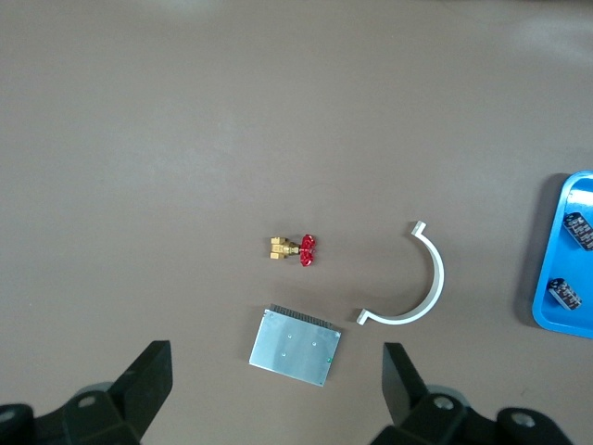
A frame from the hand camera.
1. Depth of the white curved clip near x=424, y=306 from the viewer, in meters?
Estimated at 0.595 meters.
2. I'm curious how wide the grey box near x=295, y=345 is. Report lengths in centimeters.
It's about 12.9 centimeters across.
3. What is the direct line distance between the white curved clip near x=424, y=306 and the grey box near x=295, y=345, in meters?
I'd say 0.224 meters.
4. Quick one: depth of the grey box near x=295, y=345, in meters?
About 0.587 meters.
